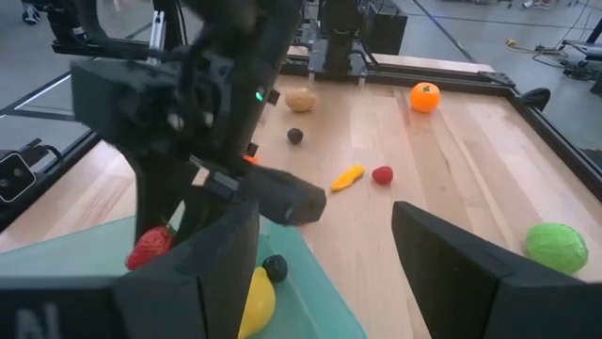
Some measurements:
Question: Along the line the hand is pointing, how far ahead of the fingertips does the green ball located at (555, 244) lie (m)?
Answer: Around 0.163 metres.

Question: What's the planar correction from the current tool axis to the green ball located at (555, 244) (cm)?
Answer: Right by 25.0 centimetres, down by 12.6 centimetres.

